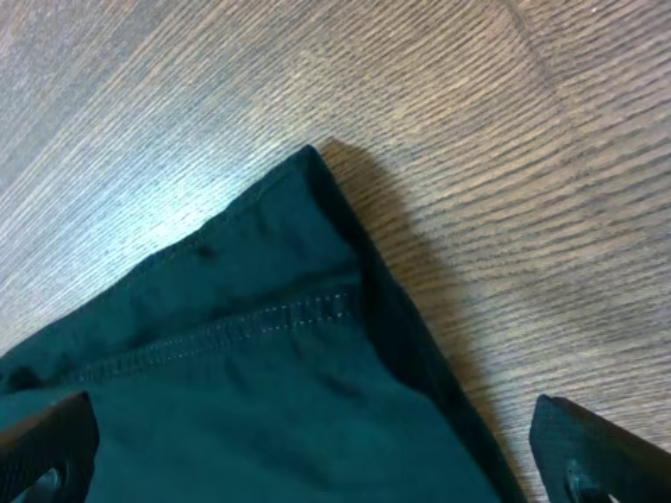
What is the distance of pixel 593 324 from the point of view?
133 millimetres

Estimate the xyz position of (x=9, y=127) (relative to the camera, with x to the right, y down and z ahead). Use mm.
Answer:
(-181, -69, 244)

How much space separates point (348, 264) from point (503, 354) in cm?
5.7

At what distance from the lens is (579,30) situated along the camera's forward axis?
0.125m

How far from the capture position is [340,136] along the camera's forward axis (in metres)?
0.160

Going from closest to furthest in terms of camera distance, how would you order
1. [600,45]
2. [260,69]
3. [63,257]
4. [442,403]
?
[600,45], [442,403], [260,69], [63,257]

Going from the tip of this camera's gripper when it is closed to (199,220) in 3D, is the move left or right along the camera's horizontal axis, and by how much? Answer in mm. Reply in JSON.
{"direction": "left", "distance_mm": 56}

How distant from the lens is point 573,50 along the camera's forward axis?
0.126 metres

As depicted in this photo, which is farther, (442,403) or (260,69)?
(260,69)

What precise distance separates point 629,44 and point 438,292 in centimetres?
8.7

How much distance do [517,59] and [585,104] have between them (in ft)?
0.075

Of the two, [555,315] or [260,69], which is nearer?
[555,315]

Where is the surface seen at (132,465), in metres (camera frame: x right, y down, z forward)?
(-0.105, 0.110, 0.229)

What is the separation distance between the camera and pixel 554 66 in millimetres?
128

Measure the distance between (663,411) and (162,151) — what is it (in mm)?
202

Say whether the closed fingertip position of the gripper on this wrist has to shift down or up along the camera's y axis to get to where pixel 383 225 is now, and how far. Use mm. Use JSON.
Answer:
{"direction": "up", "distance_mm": 43}

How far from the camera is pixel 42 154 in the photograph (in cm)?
23.5

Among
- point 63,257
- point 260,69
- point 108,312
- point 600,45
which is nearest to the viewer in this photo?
point 600,45

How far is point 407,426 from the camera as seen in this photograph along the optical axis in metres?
0.156

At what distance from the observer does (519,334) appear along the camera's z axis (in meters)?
0.142

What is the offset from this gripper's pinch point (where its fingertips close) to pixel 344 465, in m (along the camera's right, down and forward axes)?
(0.006, 0.048, 0.078)

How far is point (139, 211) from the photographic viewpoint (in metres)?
0.209

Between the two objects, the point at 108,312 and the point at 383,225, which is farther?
the point at 108,312

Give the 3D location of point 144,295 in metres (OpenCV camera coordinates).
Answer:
(-0.084, 0.019, 0.198)

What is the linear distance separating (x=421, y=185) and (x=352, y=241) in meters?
0.029

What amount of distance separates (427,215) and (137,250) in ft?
0.458

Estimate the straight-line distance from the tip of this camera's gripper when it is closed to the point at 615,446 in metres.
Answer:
0.052
